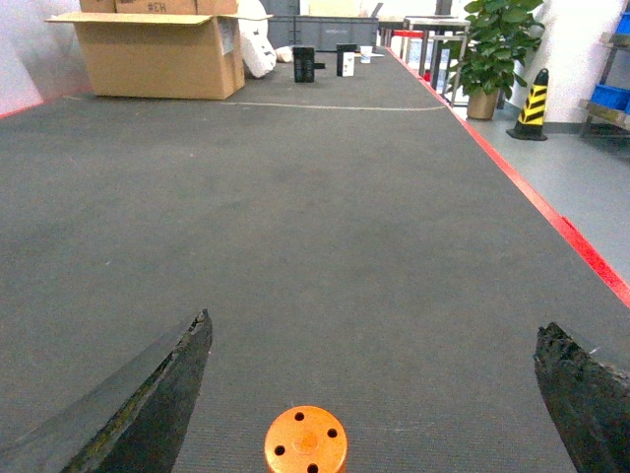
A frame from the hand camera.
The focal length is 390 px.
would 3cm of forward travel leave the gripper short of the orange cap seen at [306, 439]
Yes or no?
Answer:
Yes
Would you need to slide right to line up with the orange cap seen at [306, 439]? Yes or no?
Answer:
No
